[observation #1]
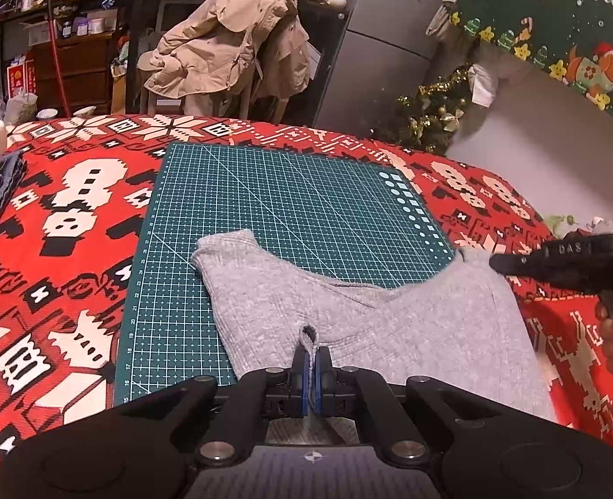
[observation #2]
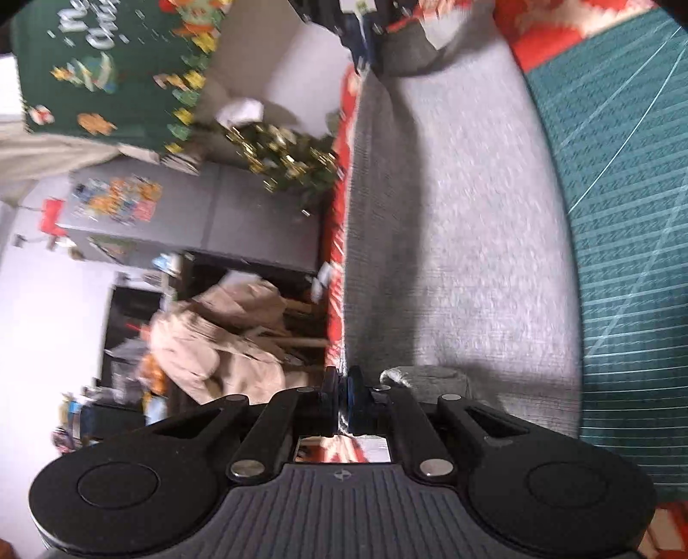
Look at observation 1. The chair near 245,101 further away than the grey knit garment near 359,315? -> yes
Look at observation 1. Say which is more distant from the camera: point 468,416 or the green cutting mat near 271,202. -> I'd go with the green cutting mat near 271,202.
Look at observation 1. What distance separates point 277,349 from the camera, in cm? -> About 16.3 centimetres from the camera.
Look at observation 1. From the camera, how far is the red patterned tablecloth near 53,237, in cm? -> 19.8 centimetres.
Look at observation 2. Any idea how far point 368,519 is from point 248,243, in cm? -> Around 156.1 centimetres.
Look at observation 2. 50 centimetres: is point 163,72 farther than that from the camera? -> yes
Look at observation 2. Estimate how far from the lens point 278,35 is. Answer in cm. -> About 83.0 centimetres from the camera.
